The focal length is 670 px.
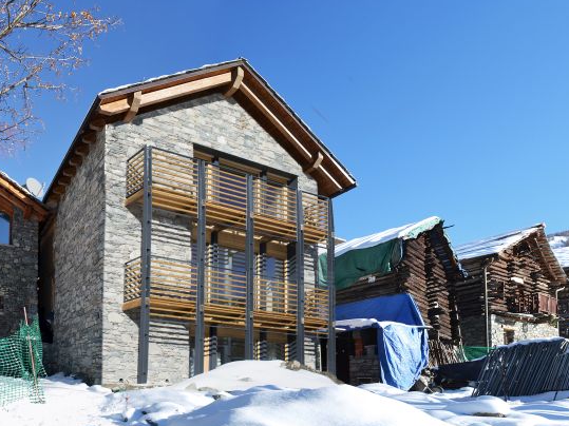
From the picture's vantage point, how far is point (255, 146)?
67.8 feet

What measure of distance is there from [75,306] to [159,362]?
3155mm

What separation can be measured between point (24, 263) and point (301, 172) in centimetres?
893

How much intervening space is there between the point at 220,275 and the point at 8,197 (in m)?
6.90

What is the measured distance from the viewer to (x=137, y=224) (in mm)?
17413

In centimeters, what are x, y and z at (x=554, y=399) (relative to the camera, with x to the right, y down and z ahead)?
(571, 394, 1432)

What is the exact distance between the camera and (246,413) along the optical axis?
280 inches

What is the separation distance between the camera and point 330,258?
2089cm

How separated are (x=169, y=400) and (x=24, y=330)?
5.50 m

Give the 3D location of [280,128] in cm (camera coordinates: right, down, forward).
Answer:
(-13, -264, 2097)

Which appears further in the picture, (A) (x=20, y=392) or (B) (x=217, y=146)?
(B) (x=217, y=146)

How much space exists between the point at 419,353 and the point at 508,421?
1362 cm

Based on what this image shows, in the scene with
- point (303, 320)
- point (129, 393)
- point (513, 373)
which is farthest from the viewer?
point (303, 320)

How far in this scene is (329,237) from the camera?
20973 mm

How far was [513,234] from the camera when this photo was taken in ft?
111

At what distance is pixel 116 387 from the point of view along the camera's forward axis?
15.3 m

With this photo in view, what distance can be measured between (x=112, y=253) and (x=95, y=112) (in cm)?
363

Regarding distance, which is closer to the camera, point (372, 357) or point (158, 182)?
point (158, 182)

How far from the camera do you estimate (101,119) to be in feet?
57.4

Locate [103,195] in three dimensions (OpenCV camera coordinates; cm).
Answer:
(-457, -44, 1703)

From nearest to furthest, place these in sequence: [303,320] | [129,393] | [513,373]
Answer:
[129,393]
[513,373]
[303,320]

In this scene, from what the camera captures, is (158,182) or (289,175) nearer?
(158,182)

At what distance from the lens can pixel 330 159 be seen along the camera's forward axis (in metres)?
21.9
